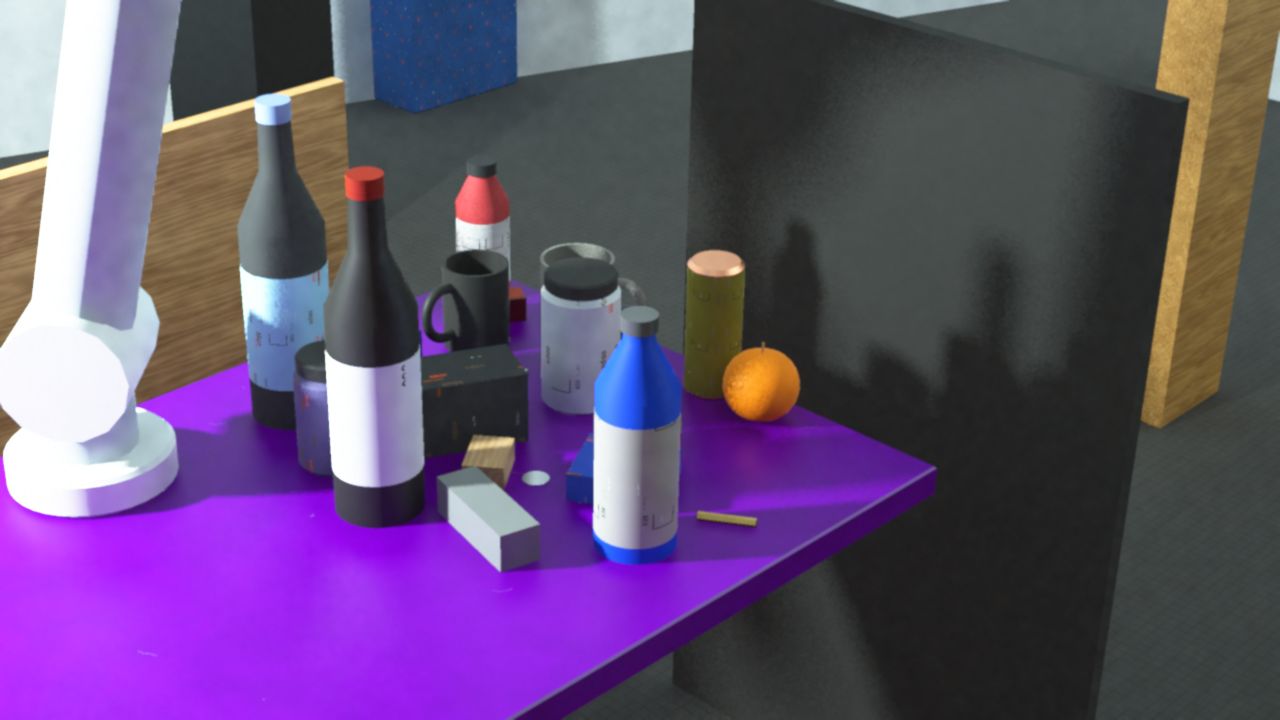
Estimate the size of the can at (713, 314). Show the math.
Actual size ≈ 14.1 cm
Opposite edges: (711, 400), (716, 251)
Size in pixels = √((716 − 711)² + (400 − 251)²) = 149 px
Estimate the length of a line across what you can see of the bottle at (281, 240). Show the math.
Actual size ≈ 30.7 cm
Opposite edges: (271, 94), (296, 429)
Size in pixels = √((296 − 271)² + (429 − 94)²) = 336 px
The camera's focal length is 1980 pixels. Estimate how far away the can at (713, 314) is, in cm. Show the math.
Distance = focal length × actual size / size in pixels = 1980 × 14.1 / 149 = 187.4 cm
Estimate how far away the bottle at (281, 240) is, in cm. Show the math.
Distance = focal length × actual size / size in pixels = 1980 × 30.7 / 336 = 180.9 cm
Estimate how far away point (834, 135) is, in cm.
214.8
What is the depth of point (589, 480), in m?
1.674
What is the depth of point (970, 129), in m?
2.017
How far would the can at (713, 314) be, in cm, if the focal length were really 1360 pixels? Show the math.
Distance = focal length × actual size / size in pixels = 1360 × 14.1 / 149 = 128.7 cm
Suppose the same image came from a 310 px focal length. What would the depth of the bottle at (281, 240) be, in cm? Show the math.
Distance = focal length × actual size / size in pixels = 310 × 30.7 / 336 = 28.3 cm
